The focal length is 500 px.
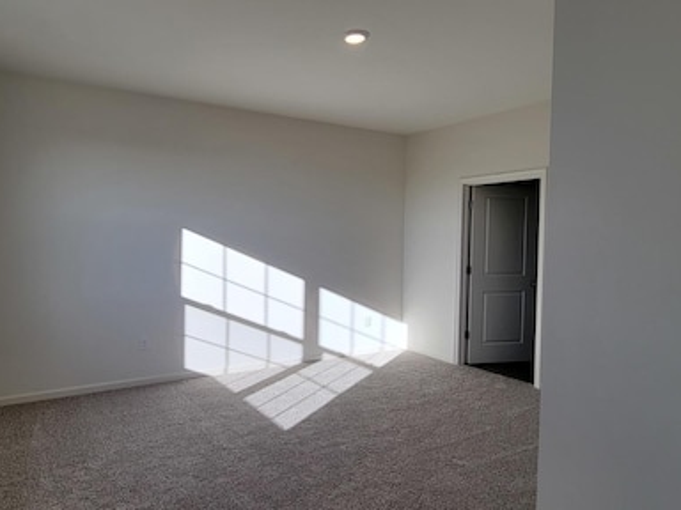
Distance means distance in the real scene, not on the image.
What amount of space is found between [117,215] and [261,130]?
167 cm

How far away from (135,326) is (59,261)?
0.85m

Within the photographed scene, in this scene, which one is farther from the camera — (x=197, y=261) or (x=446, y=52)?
(x=197, y=261)

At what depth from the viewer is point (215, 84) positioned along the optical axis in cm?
396

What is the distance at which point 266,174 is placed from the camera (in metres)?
5.01

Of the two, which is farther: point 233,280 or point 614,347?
point 233,280

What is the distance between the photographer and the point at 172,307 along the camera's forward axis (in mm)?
4425

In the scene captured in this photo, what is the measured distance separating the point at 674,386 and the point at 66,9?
3.07 m

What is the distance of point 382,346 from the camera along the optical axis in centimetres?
605

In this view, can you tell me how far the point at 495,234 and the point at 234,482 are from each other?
402cm

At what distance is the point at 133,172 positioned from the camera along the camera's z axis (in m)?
4.16

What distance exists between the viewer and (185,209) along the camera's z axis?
4.46 meters

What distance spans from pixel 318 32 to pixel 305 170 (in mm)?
2344

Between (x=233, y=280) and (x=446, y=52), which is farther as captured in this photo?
(x=233, y=280)

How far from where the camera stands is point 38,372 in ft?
12.3

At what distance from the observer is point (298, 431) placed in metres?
3.51

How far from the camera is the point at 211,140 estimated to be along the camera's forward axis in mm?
4607

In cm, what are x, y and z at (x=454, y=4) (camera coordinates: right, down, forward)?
(57, -130, 272)

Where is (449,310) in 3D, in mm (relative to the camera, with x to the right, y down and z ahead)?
(1139, 603, 5663)

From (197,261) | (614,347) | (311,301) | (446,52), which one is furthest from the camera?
(311,301)

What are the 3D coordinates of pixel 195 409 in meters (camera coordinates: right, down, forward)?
(-1.13, 1.21, 3.80)

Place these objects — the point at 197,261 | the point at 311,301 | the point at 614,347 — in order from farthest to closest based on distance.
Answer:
the point at 311,301 > the point at 197,261 > the point at 614,347

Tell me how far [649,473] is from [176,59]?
3.38 meters
